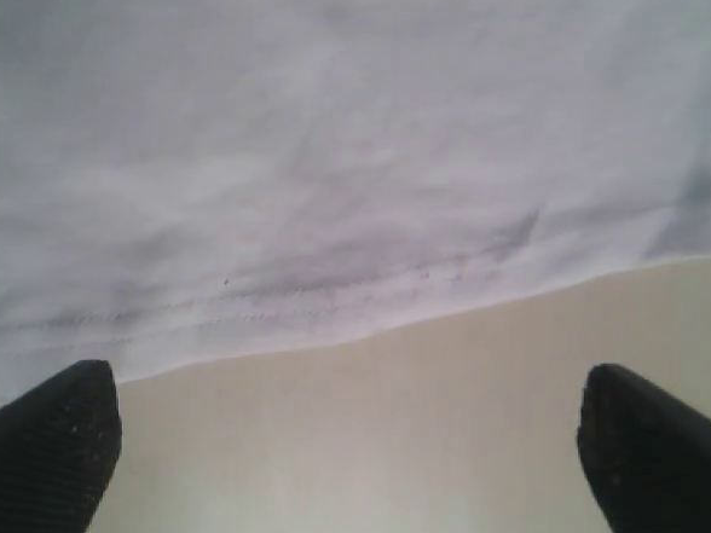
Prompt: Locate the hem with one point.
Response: (x=267, y=317)

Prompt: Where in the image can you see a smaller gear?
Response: This image doesn't seem to have a smaller gear in it.

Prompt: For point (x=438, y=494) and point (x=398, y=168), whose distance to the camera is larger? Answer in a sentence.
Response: Point (x=438, y=494) is more distant.

